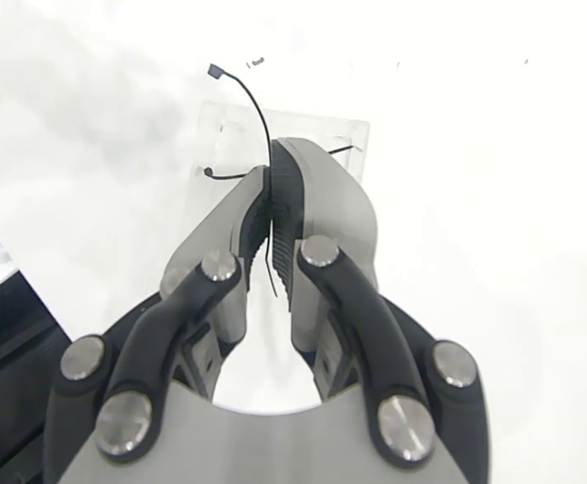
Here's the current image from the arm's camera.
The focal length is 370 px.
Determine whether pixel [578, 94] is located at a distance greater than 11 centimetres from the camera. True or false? true
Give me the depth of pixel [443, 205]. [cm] 23.4 centimetres
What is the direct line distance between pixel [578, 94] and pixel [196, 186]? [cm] 24.1 centimetres
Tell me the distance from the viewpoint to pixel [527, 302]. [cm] 24.2 centimetres
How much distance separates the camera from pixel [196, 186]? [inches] 9.3 inches
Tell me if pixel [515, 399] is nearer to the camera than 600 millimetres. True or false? true
